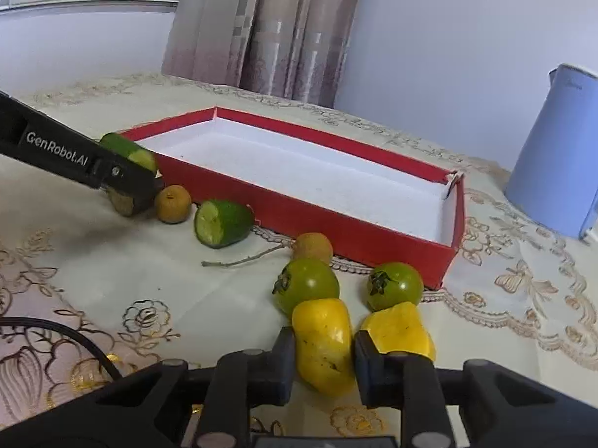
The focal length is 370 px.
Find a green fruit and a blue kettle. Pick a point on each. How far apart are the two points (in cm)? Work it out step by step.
Green fruit: at (306, 279), depth: about 18.4 cm
Blue kettle: at (560, 179), depth: about 41.3 cm
Offset in the image plane: about 34.4 cm
Depth offset = 41.3 - 18.4 = 22.9 cm
Total distance = sqrt(offset in the image plane^2 + depth offset^2) = sqrt(34.4^2 + 22.9^2) = 41.3 cm
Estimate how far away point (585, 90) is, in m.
0.355
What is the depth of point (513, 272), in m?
0.300
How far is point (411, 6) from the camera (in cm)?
111.1
